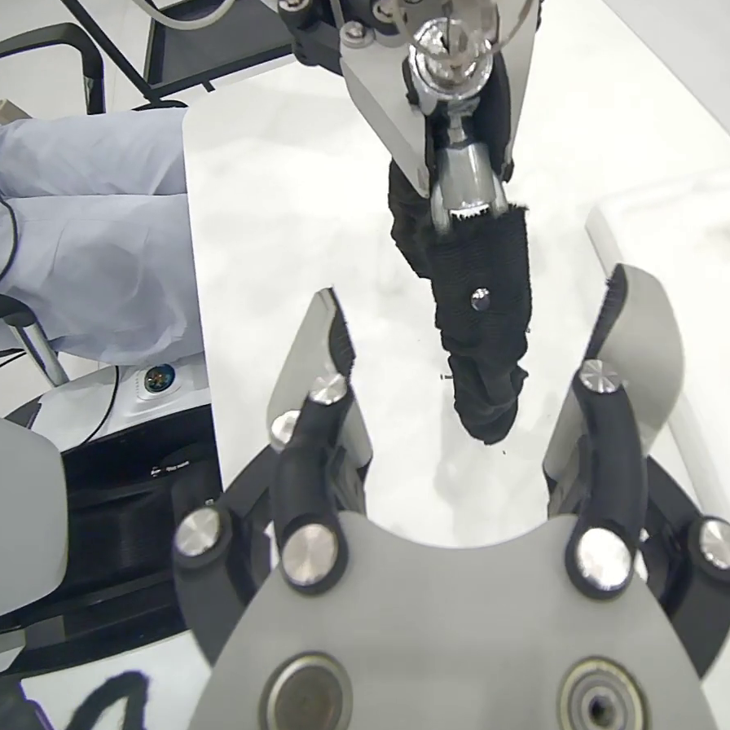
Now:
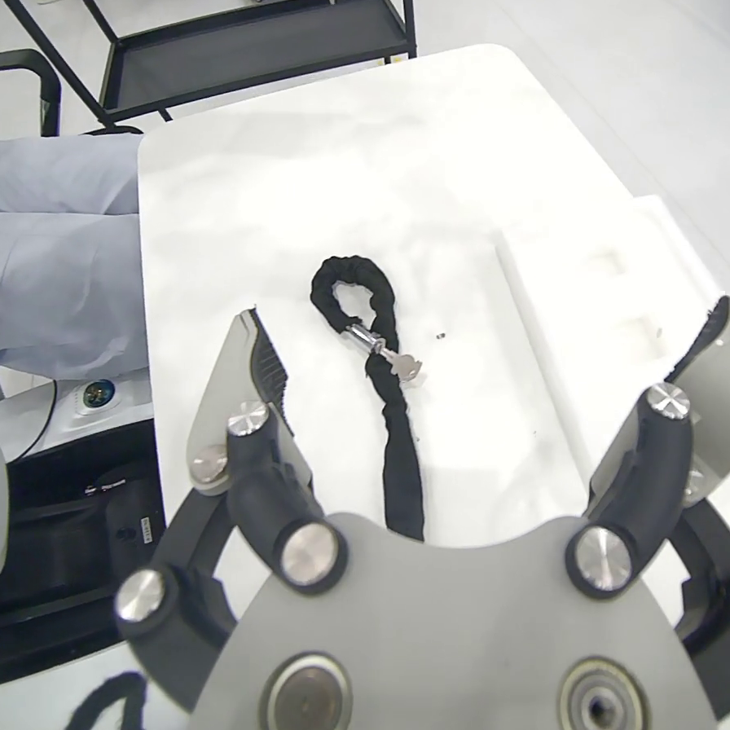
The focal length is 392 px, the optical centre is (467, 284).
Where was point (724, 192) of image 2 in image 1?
out of view
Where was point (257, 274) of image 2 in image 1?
[315, 258]
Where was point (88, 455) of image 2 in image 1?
[152, 439]
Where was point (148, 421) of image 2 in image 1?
[207, 406]
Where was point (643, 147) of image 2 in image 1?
[717, 102]
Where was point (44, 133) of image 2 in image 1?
[90, 111]
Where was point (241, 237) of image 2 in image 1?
[295, 217]
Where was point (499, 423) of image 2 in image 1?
hidden
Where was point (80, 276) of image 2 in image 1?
[132, 261]
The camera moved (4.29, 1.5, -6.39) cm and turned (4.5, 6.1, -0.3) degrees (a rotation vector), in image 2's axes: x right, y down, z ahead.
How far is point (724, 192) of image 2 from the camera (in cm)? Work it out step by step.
Same point in image 1: out of view, so can't triangulate
Depth ≈ 135.6 cm
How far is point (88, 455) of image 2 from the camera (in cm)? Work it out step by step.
Same point in image 1: (152, 439)
Lens distortion: too large to triangulate
Depth ≈ 60.0 cm
